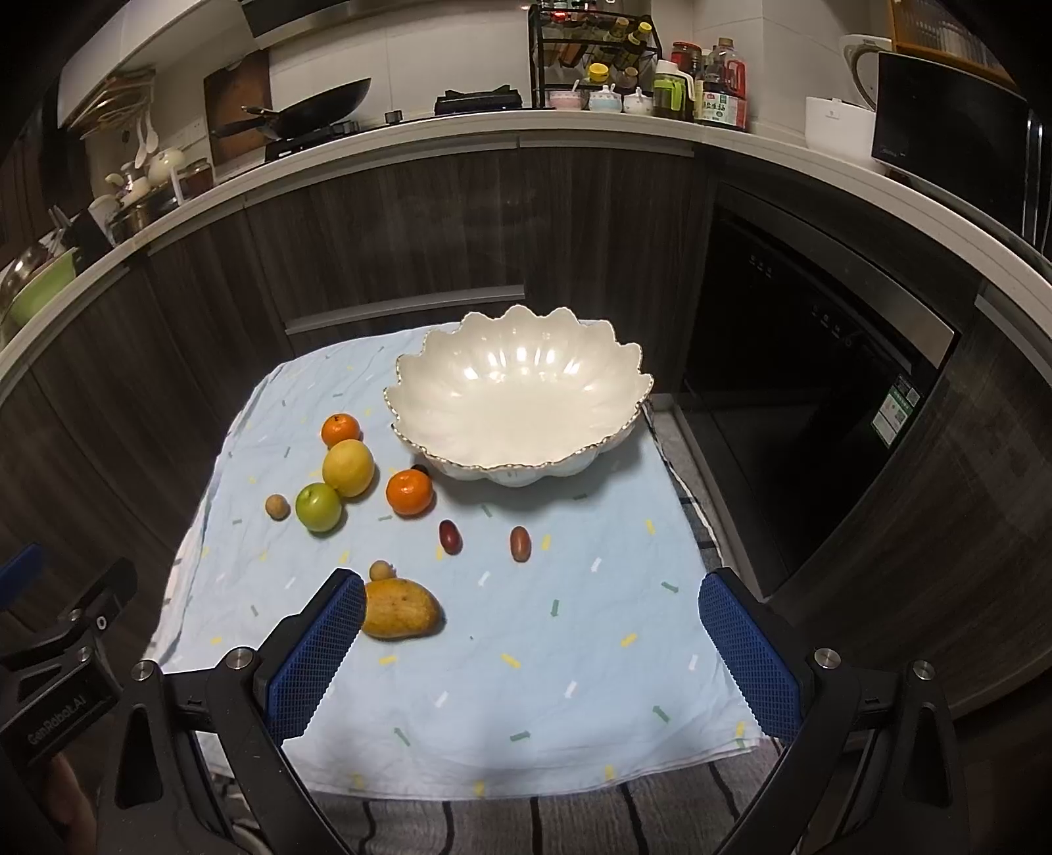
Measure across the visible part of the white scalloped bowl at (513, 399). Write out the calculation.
Physical size ≈ 27.5 cm
Opposite edges: (393, 422), (639, 366)
Size in pixels = √((639 − 393)² + (422 − 366)²) = 252 px
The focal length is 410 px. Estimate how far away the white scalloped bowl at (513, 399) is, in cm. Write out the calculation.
Distance = focal length × physical size ÷ size in pixels = 410 × 27.5 ÷ 252 = 44.7 cm
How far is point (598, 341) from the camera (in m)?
0.489
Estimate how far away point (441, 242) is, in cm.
74.4
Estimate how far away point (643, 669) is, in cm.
27.1
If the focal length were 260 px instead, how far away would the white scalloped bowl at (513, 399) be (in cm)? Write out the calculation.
Distance = focal length × physical size ÷ size in pixels = 260 × 27.5 ÷ 252 = 28.4 cm
